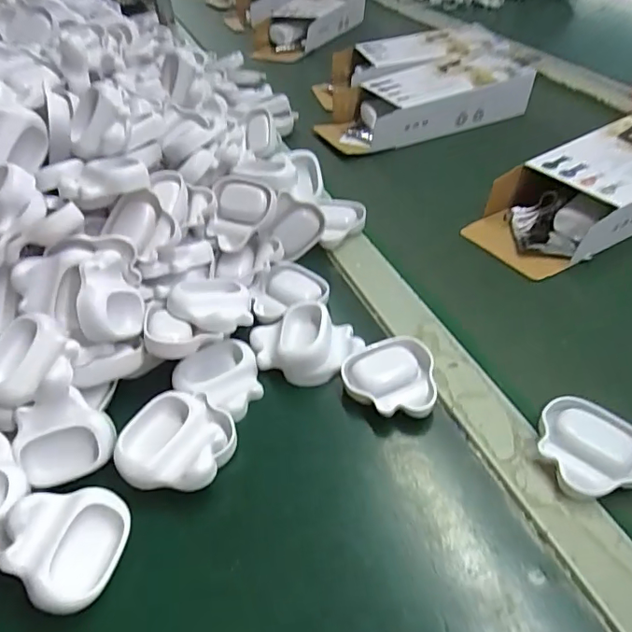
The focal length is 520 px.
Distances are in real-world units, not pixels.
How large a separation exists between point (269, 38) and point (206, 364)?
750 mm

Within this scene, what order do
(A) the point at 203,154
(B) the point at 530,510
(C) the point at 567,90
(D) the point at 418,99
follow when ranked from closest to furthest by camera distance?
1. (B) the point at 530,510
2. (A) the point at 203,154
3. (D) the point at 418,99
4. (C) the point at 567,90

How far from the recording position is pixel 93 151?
0.407m

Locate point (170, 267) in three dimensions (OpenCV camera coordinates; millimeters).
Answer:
(-111, -36, 389)

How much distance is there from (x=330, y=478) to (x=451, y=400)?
0.096 metres

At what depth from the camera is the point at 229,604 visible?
27.2 centimetres

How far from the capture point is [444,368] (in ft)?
1.226

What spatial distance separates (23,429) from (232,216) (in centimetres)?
22.7

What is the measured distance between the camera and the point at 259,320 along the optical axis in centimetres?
40.2

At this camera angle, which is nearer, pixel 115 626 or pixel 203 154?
pixel 115 626

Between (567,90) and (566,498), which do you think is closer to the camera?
(566,498)

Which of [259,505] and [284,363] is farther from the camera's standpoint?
[284,363]

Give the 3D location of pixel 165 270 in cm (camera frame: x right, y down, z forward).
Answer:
(-11.5, -3.5, 39.2)

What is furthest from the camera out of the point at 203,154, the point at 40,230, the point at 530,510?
the point at 203,154

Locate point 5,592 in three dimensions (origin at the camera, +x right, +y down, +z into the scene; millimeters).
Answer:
(-176, 156, 282)

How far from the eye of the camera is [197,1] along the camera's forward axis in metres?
1.188

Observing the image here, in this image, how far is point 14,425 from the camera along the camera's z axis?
12.79 inches

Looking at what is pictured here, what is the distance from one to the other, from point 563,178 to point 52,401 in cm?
43.4

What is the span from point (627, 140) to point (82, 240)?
47.3 cm

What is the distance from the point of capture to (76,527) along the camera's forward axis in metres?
0.277

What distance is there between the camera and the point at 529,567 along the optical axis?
0.277 meters

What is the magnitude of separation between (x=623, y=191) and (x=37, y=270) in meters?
0.448

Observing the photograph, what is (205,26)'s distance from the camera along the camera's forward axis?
110.1 cm
